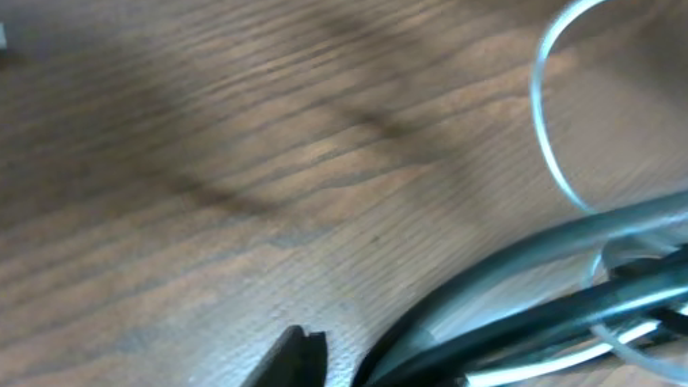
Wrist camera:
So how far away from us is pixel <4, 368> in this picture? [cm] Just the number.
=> 17.8
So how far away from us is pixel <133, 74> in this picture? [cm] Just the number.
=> 21.1
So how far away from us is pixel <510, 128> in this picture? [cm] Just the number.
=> 27.2
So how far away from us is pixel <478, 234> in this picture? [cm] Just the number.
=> 25.3
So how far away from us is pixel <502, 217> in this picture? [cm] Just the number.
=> 26.0
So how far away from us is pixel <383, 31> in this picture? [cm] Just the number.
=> 25.6
